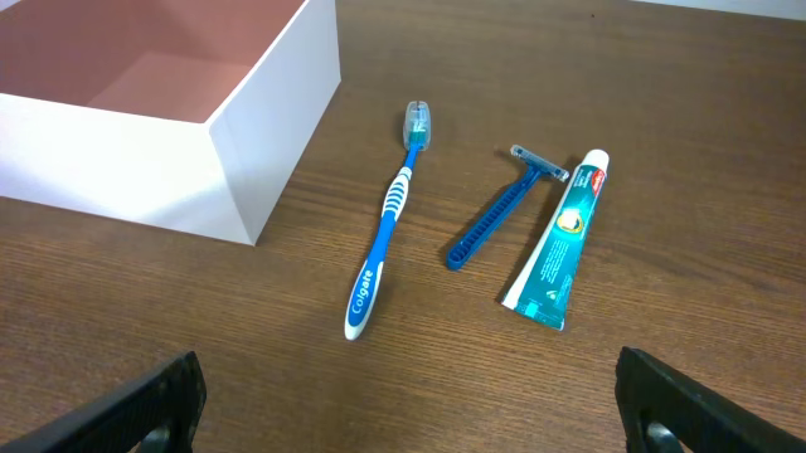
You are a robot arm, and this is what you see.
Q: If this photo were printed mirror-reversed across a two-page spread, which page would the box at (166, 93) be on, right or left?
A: right
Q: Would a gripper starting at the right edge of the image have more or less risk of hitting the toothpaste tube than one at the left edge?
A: more
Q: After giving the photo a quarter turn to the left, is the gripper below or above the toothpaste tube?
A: below
